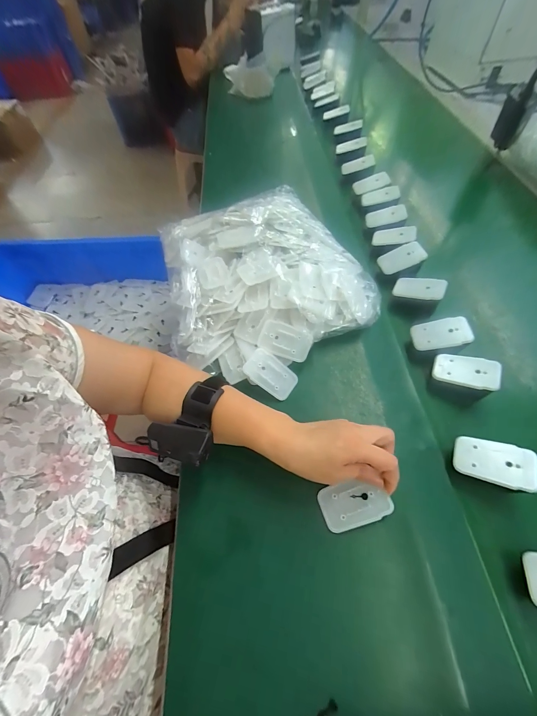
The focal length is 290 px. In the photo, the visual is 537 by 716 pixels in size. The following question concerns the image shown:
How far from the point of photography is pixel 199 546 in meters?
0.306

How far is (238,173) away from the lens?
1034mm

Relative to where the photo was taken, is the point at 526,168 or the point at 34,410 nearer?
the point at 34,410

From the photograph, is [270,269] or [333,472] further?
[270,269]

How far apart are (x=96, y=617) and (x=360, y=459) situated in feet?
0.789

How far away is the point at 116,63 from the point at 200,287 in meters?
1.886

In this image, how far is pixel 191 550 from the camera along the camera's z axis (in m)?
0.304

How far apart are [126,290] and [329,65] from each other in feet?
3.249

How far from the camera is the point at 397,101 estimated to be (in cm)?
80.5

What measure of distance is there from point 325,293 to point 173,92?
1.101 m

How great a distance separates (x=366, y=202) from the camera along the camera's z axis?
561 millimetres

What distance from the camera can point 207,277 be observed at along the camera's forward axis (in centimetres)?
42.7

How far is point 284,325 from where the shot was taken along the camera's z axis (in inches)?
15.41

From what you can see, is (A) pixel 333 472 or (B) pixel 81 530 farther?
(A) pixel 333 472

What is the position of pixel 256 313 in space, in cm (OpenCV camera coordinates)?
(-1.6, -6.1, 39.9)

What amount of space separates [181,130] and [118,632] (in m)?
1.405

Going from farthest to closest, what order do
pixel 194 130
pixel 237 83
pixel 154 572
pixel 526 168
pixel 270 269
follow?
pixel 194 130 → pixel 237 83 → pixel 526 168 → pixel 270 269 → pixel 154 572

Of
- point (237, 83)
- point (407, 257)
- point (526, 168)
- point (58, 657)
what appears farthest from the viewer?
point (237, 83)

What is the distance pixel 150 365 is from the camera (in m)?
0.332

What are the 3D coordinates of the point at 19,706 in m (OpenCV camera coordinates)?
(-0.138, 0.192, 0.161)

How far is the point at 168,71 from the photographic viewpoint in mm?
953

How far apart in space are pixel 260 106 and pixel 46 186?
1.766 m

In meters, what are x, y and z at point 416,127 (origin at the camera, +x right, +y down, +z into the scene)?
(0.425, -0.664, 0.840)
